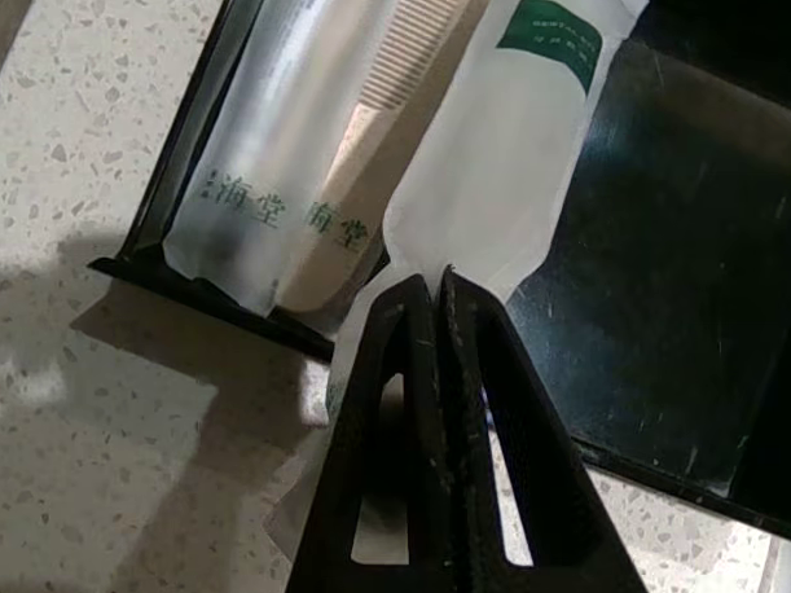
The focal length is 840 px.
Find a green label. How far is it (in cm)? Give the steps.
Location: (550, 34)
Edge pixels: (511, 17), (597, 61)
Apparent span = √((597 − 511)² + (61 − 17)²) = 97 px
Actual span ≈ 2.2 cm
Distance = focal length × actual span / apparent span = 840 × 2.2 / 97 = 19.1 cm
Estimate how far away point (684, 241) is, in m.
0.268
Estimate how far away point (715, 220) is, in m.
0.269
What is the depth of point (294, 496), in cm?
25.7
